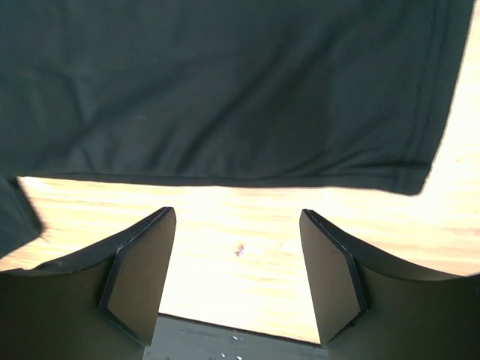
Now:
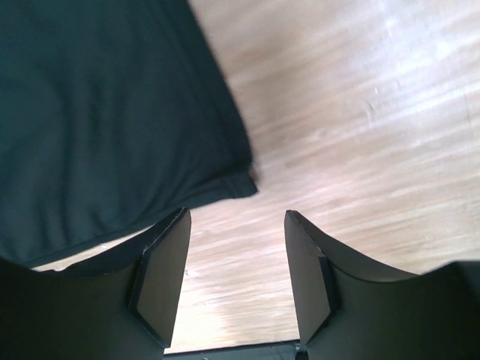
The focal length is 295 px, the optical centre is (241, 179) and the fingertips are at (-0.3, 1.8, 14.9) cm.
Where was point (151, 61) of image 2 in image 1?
[401, 38]
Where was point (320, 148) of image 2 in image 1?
out of view
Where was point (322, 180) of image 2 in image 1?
out of view
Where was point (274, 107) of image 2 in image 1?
out of view
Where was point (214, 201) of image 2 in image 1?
[368, 187]
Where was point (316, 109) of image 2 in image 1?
out of view
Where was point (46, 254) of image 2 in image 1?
[144, 174]
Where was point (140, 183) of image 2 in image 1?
[303, 143]
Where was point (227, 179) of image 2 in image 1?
[403, 171]
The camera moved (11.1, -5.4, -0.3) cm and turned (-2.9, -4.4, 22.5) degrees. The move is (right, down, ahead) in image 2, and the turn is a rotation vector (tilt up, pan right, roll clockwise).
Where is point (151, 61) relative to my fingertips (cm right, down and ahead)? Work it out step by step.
Same point in image 1: (401, 38)
Lens distortion: small
With the camera's turn undone = (401, 38) rotated by (2.9, 4.4, -22.5) degrees = (361, -46)
Disparity in x = 361 − 151 = 210 px
Pixels from centre = 361 − 241 = 120 px
Depth = (focal length × move right − pixels from centre × move ahead) / disparity = (295 × 11.1 − 120 × (-0.3)) / 210 = (3274.5 − (-36)) / 210 = 3310.5 / 210 = 15.8 cm
Right of the camera = (x − centre x) × depth / focal length = (151 − 241) × 15.8 / 295 = -4.8 cm
Down from the camera = (y − centre y) × depth / focal length = (61 − 179) × 15.8 / 295 = -6.3 cm
Offset = (right, down, depth) − fingertips = (-4.8, -6.3, 15.8) − (-0.3, 1.8, 14.9) = (-4.5, -8.1, 0.9) cm
Between the fingers? no
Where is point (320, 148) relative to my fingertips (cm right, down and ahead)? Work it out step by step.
Same point in image 1: out of view, so can't triangulate
Estimated depth ≈ 16.3 cm
Right of the camera = (x − centre x) × depth / focal length = (320 − 241) × 16.3 / 295 = 4.4 cm
Down from the camera = (y − centre y) × depth / focal length = (148 − 179) × 16.3 / 295 = -1.7 cm
Offset = (right, down, depth) − fingertips = (4.4, -1.7, 16.3) − (-0.3, 1.8, 14.9) = (4.7, -3.5, 1.4) cm
Between the fingers? no
